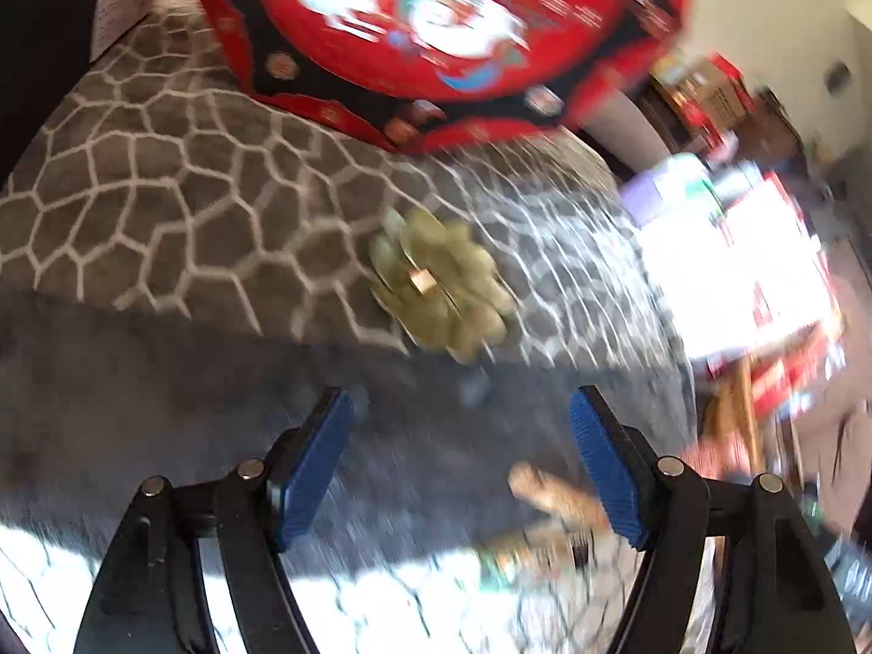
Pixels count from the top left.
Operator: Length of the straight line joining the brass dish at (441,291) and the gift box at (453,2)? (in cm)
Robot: 14.8 centimetres
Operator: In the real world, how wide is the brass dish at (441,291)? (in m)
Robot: 0.090 metres
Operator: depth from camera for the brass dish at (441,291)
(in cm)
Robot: 19.4 centimetres
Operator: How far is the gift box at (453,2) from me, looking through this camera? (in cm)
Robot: 13.5 centimetres
